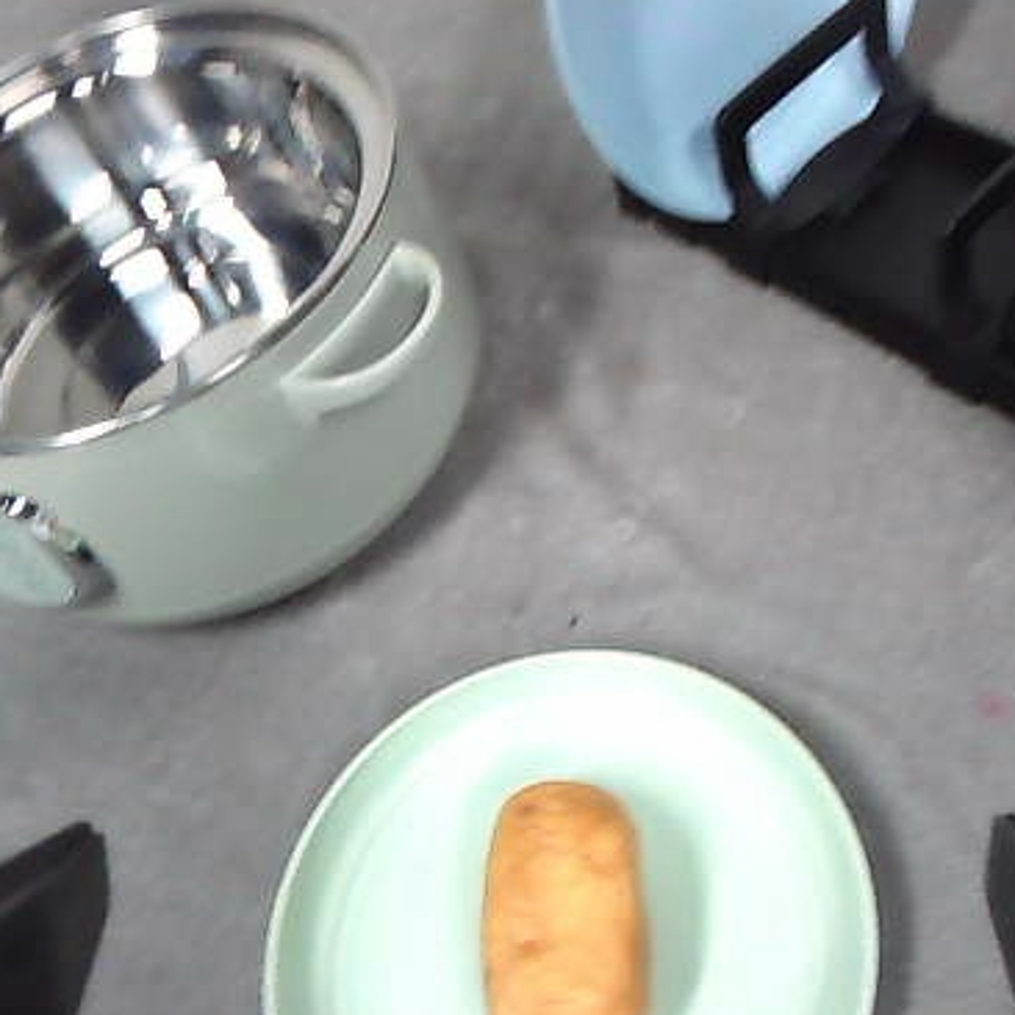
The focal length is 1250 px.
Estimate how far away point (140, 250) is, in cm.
57.6
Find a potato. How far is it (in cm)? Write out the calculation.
Position in the image: (564, 922)
Edges: (483, 929), (644, 929)
Size in the image = 644 - 483 = 161 px
True size ~ 4.9 cm
Depth = focal length * true size / size in the image = 1250 * 4.9 / 161 = 38.0 cm
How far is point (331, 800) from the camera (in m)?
0.447
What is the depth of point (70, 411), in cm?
56.0
